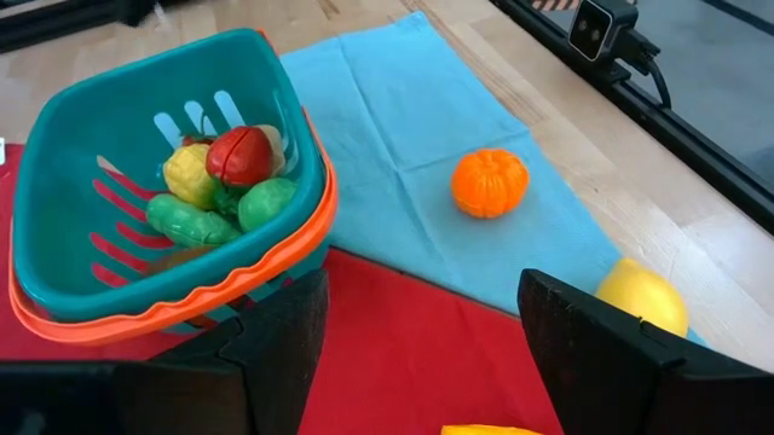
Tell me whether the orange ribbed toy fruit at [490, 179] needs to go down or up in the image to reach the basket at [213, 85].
up

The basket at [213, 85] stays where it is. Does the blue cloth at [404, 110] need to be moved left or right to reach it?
left

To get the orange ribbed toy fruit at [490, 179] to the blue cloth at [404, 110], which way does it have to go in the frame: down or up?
up

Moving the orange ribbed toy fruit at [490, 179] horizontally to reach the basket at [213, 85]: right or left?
left

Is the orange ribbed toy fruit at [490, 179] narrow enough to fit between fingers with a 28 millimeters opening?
no

